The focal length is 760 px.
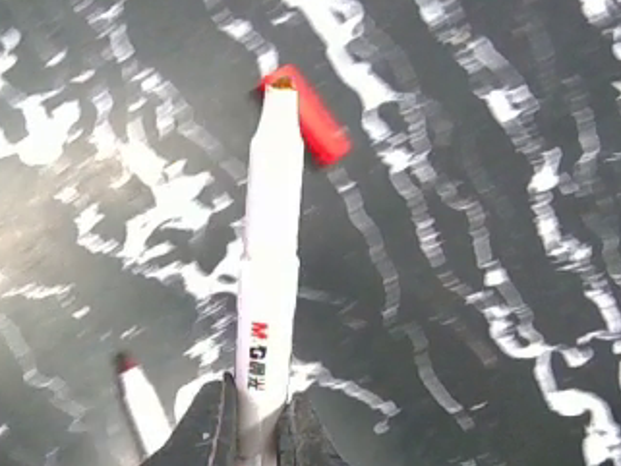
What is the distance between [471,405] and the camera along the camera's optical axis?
32.4 cm

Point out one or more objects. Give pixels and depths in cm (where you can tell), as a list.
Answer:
- white pen (266,260): 12.1 cm
- red cap (312,118)
- red-tipped pen (140,405): 25.5 cm

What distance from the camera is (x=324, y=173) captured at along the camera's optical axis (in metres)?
0.310

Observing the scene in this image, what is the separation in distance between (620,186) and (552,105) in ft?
0.179

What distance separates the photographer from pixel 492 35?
0.364 meters

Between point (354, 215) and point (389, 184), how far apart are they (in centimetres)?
2.2

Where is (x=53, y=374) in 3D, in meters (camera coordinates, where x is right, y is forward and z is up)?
(-0.087, 0.248, -0.047)

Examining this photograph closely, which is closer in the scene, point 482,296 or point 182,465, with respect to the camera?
point 182,465

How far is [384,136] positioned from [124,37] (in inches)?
4.44

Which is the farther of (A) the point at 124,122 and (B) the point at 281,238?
(A) the point at 124,122

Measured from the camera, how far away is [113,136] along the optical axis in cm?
27.3

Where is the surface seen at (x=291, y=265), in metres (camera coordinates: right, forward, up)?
(-0.003, 0.123, -0.005)

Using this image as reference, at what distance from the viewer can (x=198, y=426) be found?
118 millimetres

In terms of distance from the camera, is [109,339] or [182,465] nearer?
[182,465]

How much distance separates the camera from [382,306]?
312mm

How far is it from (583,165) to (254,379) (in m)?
0.289

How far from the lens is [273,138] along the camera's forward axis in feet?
0.373

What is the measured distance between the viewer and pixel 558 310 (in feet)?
1.165
